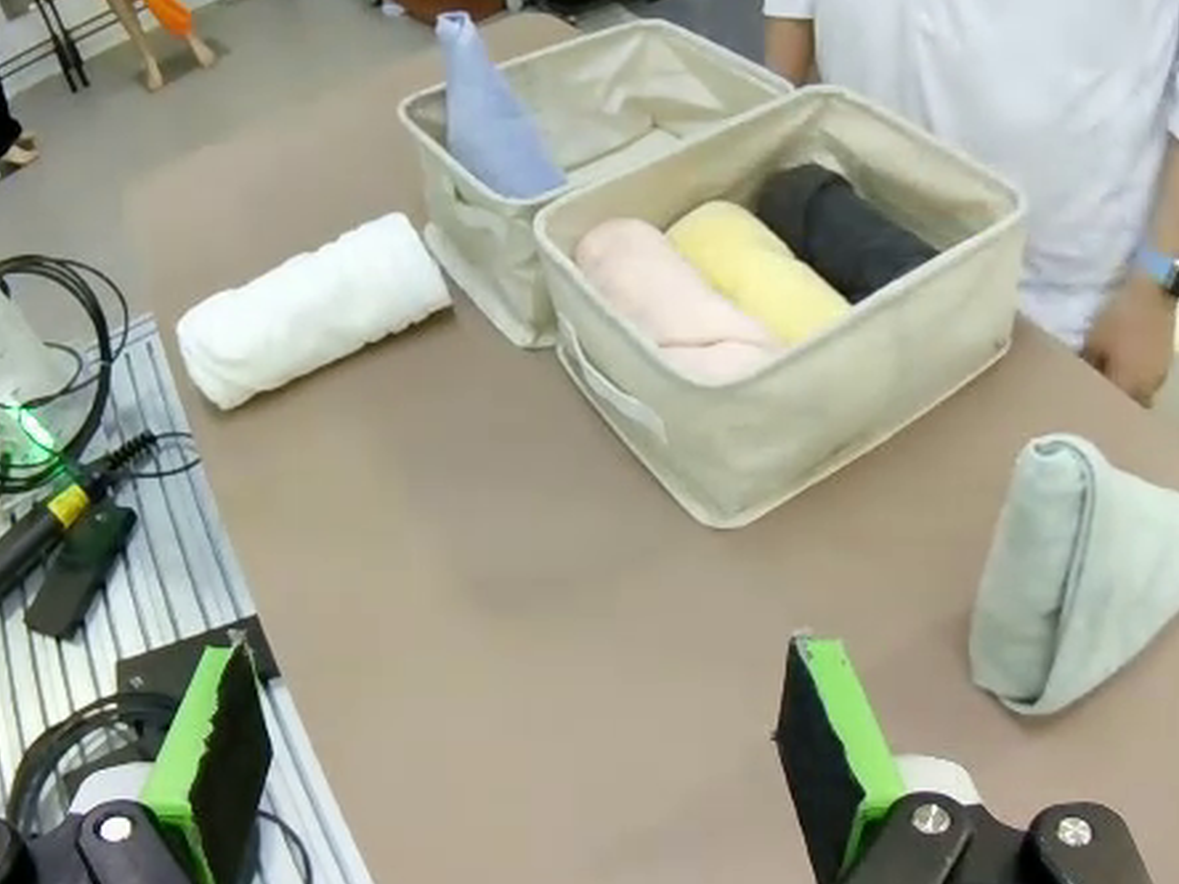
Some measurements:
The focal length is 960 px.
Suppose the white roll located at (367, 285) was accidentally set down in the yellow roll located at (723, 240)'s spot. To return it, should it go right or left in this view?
Left

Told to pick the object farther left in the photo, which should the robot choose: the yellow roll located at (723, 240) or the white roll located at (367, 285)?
The white roll

